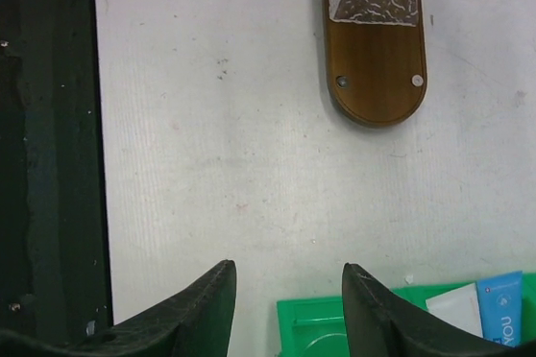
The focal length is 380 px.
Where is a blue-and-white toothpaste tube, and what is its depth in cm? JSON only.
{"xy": [500, 293], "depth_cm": 33.8}
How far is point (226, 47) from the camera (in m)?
0.38
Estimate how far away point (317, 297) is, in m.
0.34
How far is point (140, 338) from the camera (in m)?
0.08
